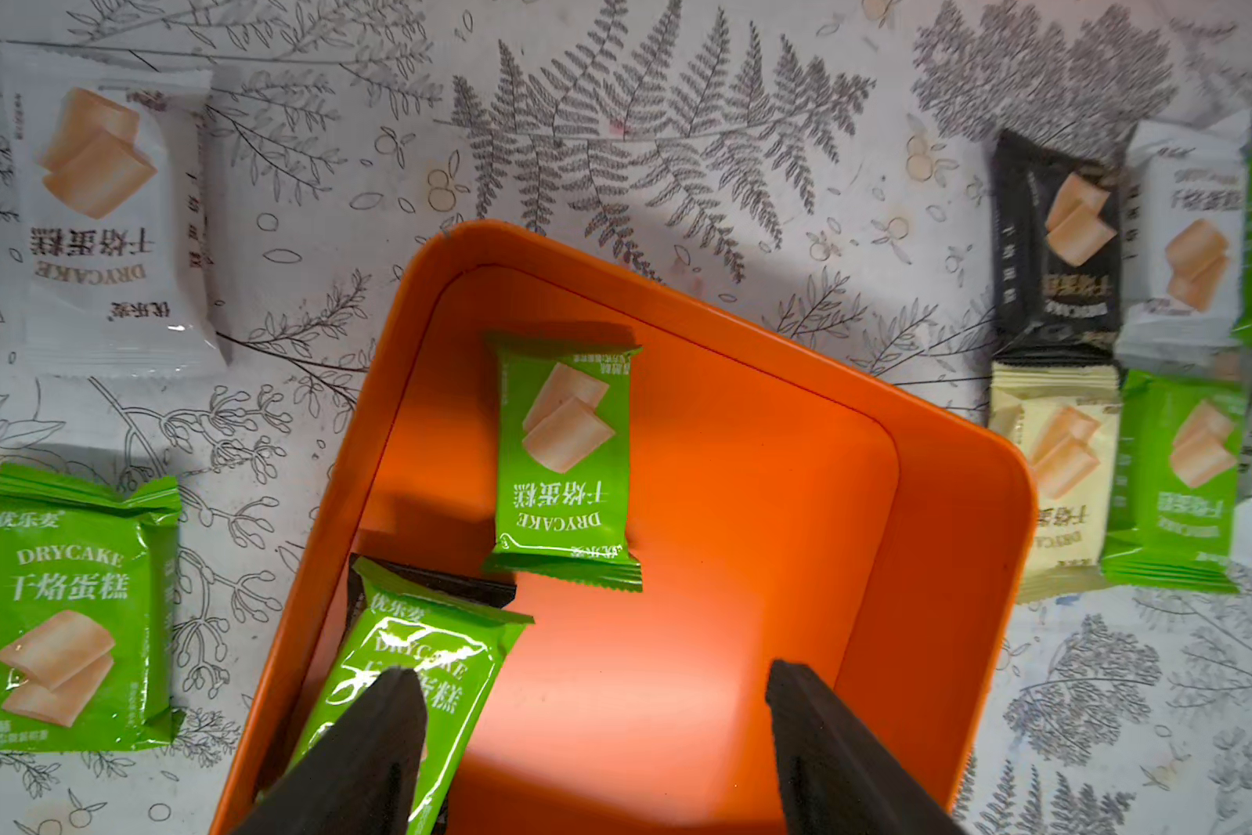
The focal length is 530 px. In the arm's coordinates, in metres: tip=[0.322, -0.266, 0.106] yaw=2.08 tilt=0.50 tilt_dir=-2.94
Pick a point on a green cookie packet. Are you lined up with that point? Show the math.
Green cookie packet: at (563, 384)
Spot straight below the gripper: (546, 557)
Gap right in the picture ≈ 0.006 m
Gap up in the picture ≈ 0.053 m
Picture right, in the arm's axes = (cos(yaw), sin(yaw)) = (cos(2.08), sin(2.08)) = (-0.487, 0.873)
Picture up, in the arm's axes = (-sin(yaw), cos(yaw)) = (-0.873, -0.487)
Move = gap right × picture right + gap up × picture up = 0.006 × (-0.487, 0.873) + 0.053 × (-0.873, -0.487) = (-0.049, -0.021) m
Goal = tip + move = (0.322, -0.266) + (-0.049, -0.021) = (0.273, -0.287) m
Length of the move = √((-0.049)² + (-0.021)²) = 0.053 m
Lined up (within 0.02 m)? 0.053 ≥ 0.02, so no
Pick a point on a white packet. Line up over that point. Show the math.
White packet: at (103, 123)
Spot straight below the gripper: (546, 557)
Gap right in the picture ≈ -0.126 m
Gap up in the picture ≈ 0.123 m
Picture right, in the arm's axes = (cos(yaw), sin(yaw)) = (cos(2.08), sin(2.08)) = (-0.487, 0.873)
Picture up, in the arm's axes = (-sin(yaw), cos(yaw)) = (-0.873, -0.487)
Move = gap right × picture right + gap up × picture up = -0.126 × (-0.487, 0.873) + 0.123 × (-0.873, -0.487) = (-0.046, -0.170) m
Goal = tip + move = (0.322, -0.266) + (-0.046, -0.170) = (0.276, -0.436) m
Length of the move = √((-0.046)² + (-0.170)²) = 0.176 m
Lined up before moving (within 0.02 m)? 0.176 ≥ 0.02, so no
